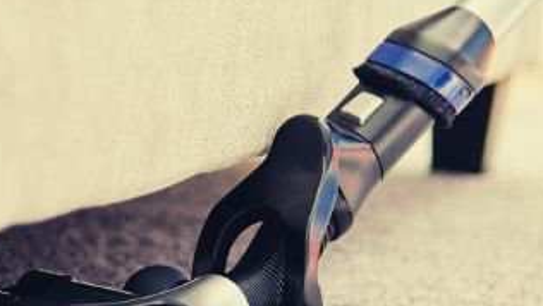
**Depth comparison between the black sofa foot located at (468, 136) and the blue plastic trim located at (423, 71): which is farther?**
black sofa foot

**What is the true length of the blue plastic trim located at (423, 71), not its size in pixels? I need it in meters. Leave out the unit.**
0.060

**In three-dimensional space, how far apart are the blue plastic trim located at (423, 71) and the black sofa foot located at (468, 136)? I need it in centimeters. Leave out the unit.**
75.8

